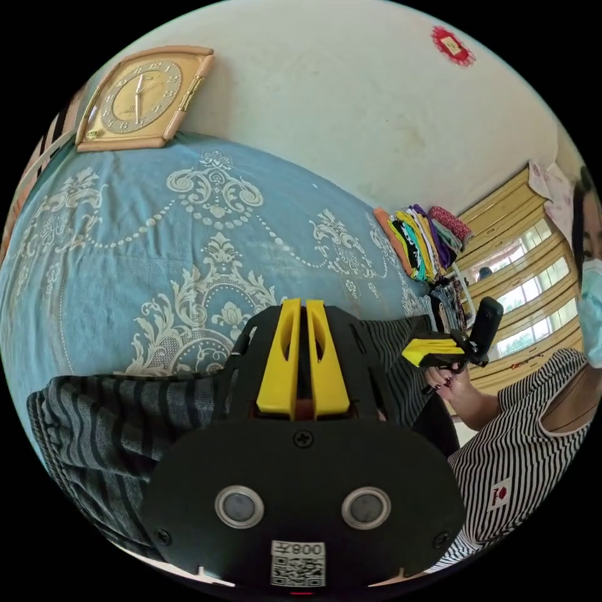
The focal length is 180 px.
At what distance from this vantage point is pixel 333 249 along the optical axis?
1.654 ft

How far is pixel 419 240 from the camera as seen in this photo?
75.4cm

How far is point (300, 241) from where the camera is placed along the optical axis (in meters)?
0.43

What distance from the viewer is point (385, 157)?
66.5 centimetres

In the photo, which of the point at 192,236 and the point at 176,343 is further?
the point at 192,236

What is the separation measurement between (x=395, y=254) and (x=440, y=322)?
17.04 inches

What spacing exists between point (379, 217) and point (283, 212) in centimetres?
71.2

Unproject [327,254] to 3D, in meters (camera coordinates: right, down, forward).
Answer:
(0.066, -0.144, 0.471)

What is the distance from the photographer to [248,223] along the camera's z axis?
0.35m

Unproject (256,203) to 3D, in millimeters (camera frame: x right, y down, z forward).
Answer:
(-118, -258, 390)

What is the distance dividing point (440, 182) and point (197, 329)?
1.54 meters

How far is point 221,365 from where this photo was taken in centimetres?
22.4

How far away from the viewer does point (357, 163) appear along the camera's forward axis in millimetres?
687

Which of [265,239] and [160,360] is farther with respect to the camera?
[265,239]

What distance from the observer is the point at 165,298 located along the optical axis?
0.21 m

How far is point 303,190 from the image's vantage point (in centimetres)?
54.5

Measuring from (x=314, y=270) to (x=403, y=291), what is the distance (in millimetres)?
517

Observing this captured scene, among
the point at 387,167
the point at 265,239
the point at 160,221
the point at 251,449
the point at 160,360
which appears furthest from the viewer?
the point at 387,167

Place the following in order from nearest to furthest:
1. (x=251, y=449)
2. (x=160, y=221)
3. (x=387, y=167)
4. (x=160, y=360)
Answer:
(x=251, y=449), (x=160, y=360), (x=160, y=221), (x=387, y=167)

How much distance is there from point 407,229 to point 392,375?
79.0cm

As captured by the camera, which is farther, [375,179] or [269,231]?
[375,179]

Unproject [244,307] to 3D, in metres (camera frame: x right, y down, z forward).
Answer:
(-0.095, 0.001, 0.280)

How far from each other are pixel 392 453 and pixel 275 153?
0.86m
